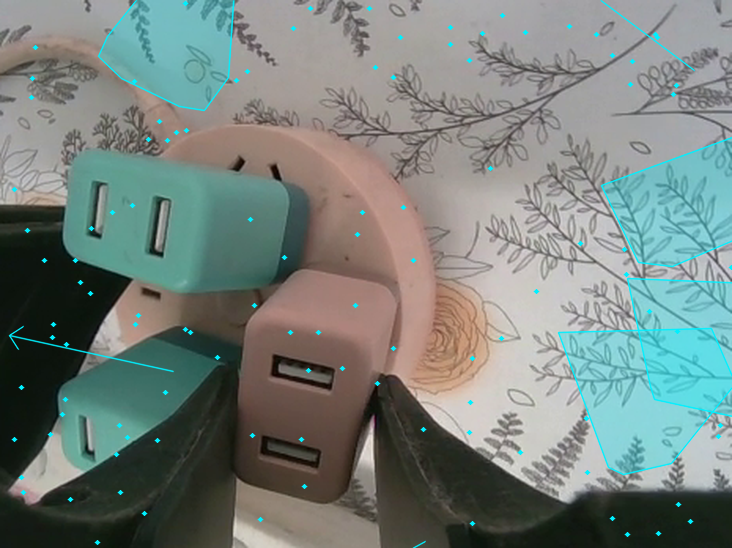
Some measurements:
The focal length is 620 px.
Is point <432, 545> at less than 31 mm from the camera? No
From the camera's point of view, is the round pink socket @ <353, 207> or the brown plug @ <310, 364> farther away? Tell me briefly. The round pink socket is further away.
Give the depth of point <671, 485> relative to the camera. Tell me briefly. 203 mm.
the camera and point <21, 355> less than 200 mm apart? Yes
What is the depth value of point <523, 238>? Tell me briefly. Close to 195 mm.
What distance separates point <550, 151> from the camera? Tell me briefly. Maybe 188 mm.
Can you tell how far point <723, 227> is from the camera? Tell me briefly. That's 183 mm.
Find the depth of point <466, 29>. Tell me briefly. Close to 185 mm.
